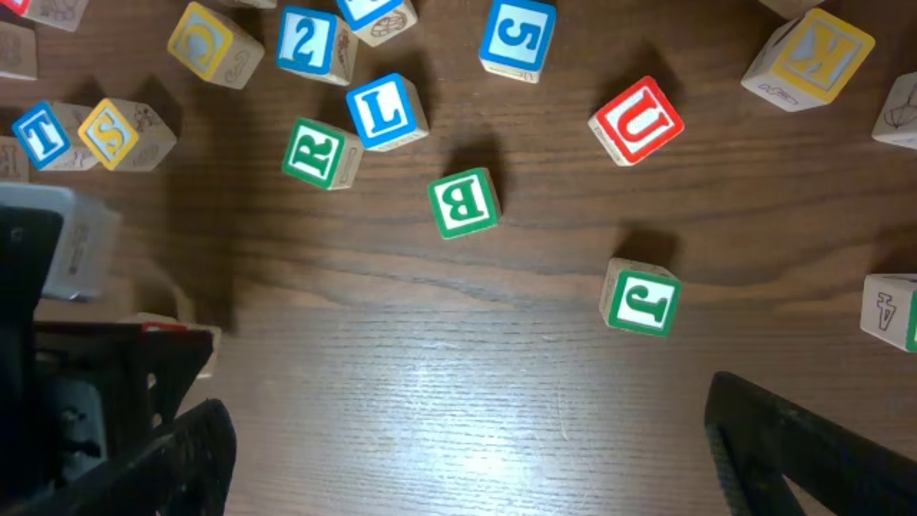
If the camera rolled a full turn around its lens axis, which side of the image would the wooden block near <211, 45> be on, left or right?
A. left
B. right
A
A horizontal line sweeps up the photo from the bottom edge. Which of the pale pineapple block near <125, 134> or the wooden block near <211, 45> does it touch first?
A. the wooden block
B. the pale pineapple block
B
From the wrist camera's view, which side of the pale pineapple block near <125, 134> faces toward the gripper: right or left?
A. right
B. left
A
